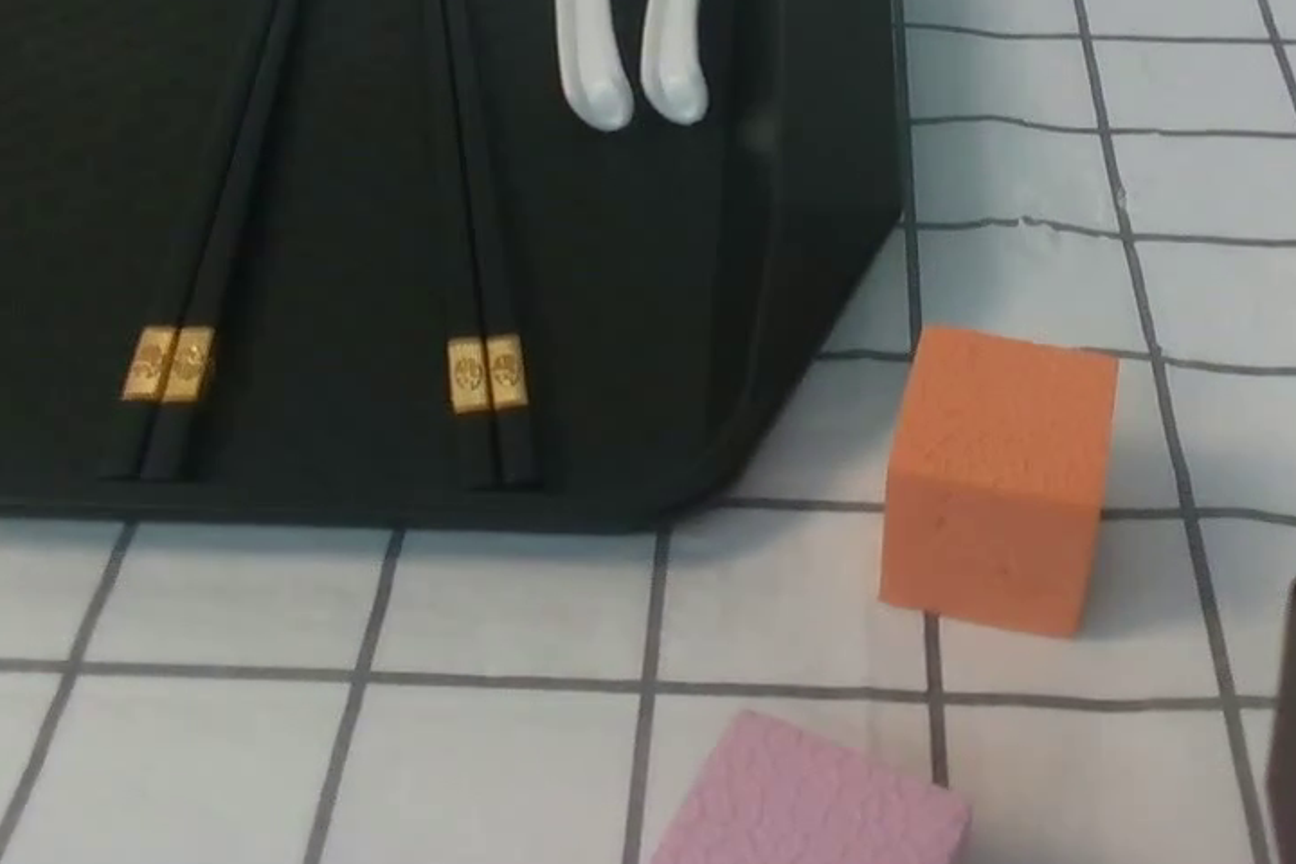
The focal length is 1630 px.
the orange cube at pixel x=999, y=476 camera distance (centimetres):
25
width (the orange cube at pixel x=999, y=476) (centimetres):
3
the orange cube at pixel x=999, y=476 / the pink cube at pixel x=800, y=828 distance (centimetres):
6
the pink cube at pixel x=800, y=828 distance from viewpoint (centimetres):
21
